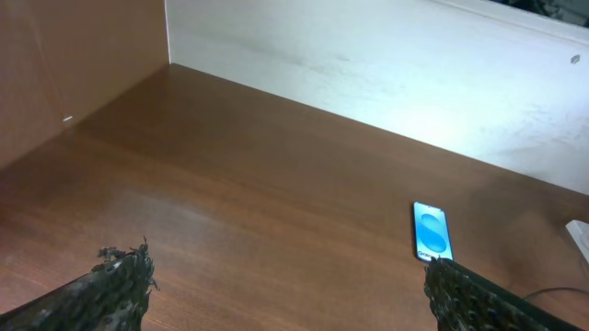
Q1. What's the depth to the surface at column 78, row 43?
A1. 59.5 cm

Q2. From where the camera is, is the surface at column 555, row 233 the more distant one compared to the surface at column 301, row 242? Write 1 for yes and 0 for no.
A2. 1

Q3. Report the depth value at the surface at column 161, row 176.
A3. 58.9 cm

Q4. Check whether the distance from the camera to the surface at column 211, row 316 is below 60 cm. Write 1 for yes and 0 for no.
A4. 1

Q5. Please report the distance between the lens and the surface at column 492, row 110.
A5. 81.5 cm

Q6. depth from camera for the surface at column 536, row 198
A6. 83.1 cm

